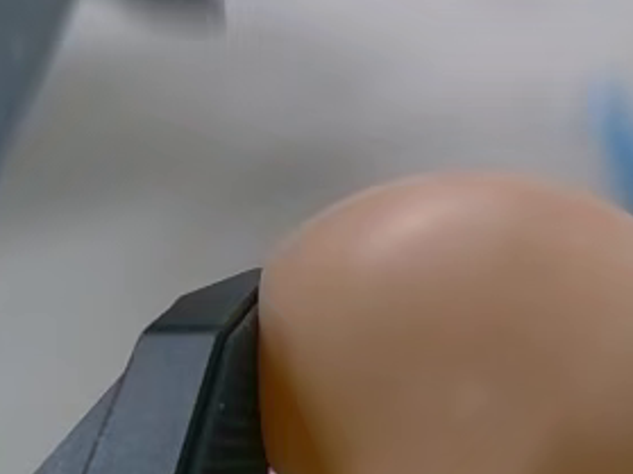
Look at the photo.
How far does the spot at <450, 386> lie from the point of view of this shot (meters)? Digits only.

0.075

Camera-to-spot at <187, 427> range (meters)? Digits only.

0.069

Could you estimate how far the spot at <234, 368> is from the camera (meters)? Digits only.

0.079

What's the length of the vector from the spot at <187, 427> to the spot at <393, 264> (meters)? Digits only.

0.023

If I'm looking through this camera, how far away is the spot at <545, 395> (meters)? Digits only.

0.073

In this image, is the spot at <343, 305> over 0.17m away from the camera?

No

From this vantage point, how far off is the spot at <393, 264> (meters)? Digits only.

0.080

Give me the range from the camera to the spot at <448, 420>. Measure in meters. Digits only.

0.075

